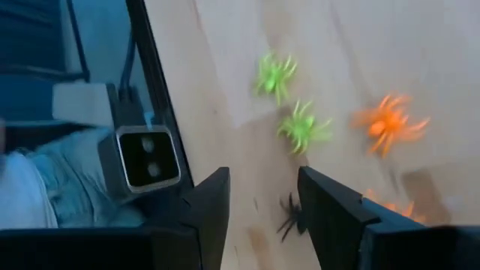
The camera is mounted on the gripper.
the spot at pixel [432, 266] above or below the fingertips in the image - below
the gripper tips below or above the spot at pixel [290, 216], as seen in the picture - above
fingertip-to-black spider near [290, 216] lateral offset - right: 1.9 centimeters
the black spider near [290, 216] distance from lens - 15.3 centimeters
